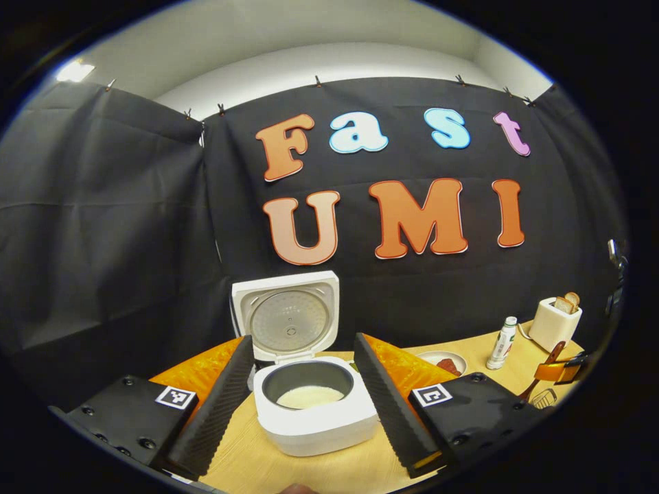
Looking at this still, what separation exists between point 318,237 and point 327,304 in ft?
1.323

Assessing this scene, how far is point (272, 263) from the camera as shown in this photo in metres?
0.954

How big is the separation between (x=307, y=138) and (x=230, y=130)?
463 mm

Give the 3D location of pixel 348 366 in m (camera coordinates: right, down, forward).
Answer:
(0.056, 0.332, 0.465)

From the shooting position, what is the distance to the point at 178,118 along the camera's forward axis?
75.3 centimetres

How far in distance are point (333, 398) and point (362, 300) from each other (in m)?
0.454

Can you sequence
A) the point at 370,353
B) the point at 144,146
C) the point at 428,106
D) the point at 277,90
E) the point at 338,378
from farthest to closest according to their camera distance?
1. the point at 277,90
2. the point at 428,106
3. the point at 144,146
4. the point at 338,378
5. the point at 370,353

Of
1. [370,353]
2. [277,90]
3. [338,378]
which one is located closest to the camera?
[370,353]

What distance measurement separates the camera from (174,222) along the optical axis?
2.326 ft

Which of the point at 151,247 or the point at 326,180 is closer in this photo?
the point at 151,247

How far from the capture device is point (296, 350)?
0.514m

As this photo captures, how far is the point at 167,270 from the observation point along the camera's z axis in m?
0.641

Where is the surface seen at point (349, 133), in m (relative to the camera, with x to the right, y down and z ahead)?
(0.095, -0.526, 0.788)

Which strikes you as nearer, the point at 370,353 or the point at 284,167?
the point at 370,353

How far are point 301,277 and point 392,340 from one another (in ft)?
1.924

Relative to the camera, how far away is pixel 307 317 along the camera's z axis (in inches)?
19.78

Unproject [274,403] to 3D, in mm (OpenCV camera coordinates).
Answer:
(-97, 364, 328)

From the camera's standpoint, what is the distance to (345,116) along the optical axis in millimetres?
780

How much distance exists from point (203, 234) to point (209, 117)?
0.818m

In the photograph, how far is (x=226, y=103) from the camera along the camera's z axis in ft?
3.136

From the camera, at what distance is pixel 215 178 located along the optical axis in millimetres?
949

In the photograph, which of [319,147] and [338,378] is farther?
[319,147]

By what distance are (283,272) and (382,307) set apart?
453 millimetres
